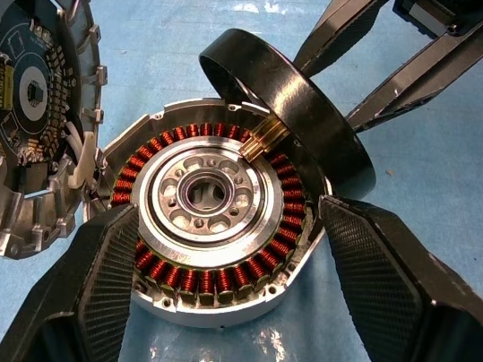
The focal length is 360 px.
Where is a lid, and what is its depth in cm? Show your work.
Position in the image: (245, 69)
Endpoints: (212, 43), (375, 178)
Size in the image = √((375 − 212)² + (178 − 43)²) = 212 px
True size ≈ 7.2 cm
Depth = focal length × true size ÷ size in the image = 360 × 7.2 ÷ 212 = 12.2 cm
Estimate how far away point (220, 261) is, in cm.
11.8
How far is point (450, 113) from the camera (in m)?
0.187
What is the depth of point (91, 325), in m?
0.067
